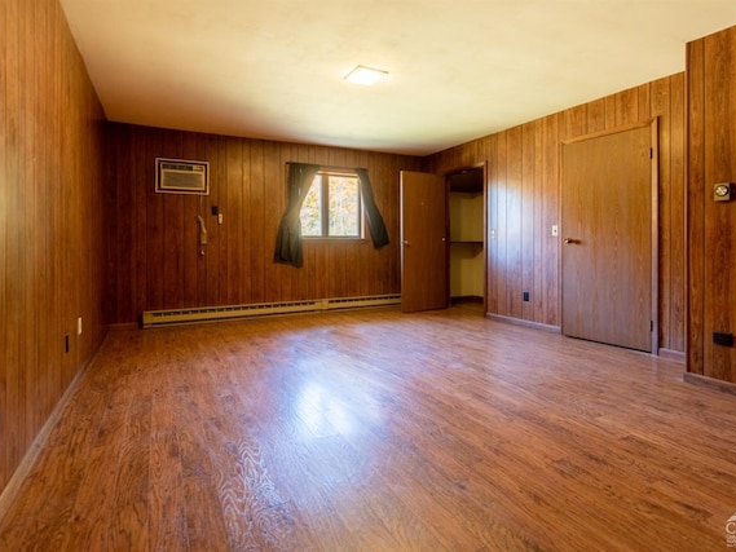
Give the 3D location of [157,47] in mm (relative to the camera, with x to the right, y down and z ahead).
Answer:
(-1498, -1624, 2905)

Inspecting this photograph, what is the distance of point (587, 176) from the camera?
4116mm

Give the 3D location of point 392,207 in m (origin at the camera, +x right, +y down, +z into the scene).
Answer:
(0.38, -1.07, 6.48)

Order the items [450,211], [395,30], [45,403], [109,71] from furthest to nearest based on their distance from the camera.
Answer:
[450,211] > [109,71] > [395,30] > [45,403]

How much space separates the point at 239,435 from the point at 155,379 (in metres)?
1.25

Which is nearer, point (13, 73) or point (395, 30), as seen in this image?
point (13, 73)

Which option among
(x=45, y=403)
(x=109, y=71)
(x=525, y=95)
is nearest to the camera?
(x=45, y=403)

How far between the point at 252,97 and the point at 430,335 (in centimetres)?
295

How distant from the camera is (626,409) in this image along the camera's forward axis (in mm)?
2361

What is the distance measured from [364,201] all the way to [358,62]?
3.04 metres

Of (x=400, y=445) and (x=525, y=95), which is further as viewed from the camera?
(x=525, y=95)

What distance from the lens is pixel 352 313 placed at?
231 inches

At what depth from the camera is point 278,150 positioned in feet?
18.3

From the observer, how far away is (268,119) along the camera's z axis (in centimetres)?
461

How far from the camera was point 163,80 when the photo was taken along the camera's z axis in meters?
3.50

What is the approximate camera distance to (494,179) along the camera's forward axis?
17.5 ft

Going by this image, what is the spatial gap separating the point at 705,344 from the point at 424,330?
2.45 meters

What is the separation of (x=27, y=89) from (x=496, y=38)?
8.92 feet

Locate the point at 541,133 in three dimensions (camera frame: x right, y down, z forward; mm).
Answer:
(1932, -1587, 4659)

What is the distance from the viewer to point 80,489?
1.54 m

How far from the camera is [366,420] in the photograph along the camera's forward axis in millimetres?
2192

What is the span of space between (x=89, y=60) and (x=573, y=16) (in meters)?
3.42

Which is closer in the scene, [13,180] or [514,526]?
[514,526]
